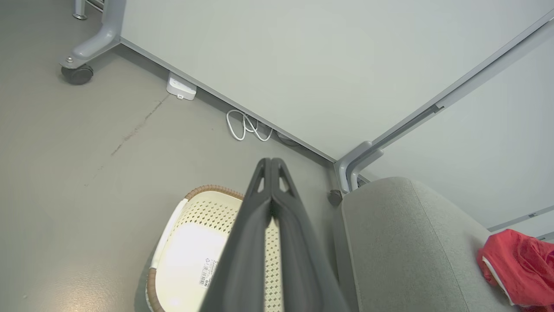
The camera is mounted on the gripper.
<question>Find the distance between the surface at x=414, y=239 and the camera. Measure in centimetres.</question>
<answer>46.9 cm.</answer>
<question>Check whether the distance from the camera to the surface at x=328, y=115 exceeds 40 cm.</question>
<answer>Yes.</answer>
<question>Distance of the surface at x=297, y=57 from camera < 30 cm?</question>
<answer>No.</answer>
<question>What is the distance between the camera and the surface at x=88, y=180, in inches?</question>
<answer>17.0 in.</answer>
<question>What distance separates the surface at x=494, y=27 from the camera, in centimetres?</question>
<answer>54.1 cm.</answer>
